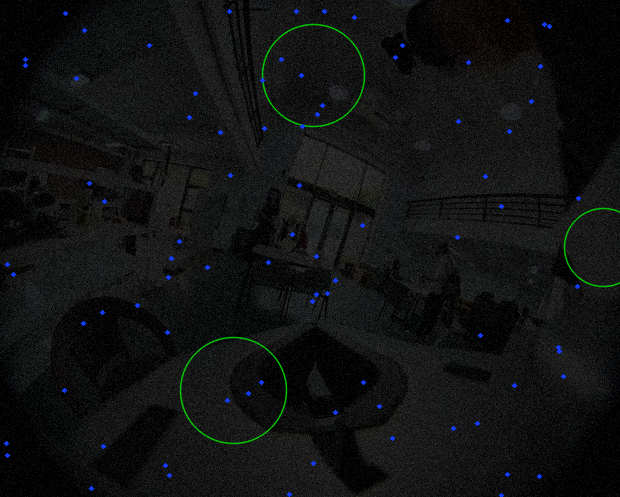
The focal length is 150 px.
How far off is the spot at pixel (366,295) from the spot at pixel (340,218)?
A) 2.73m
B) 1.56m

A

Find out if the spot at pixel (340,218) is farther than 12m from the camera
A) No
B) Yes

A

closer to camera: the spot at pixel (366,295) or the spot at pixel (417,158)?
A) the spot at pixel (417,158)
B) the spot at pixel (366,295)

B

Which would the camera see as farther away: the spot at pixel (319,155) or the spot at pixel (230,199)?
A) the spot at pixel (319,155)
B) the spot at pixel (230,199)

A

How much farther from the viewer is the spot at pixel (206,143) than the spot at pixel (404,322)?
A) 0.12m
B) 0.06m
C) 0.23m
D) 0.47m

D

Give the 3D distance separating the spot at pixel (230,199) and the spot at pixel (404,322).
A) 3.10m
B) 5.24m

B

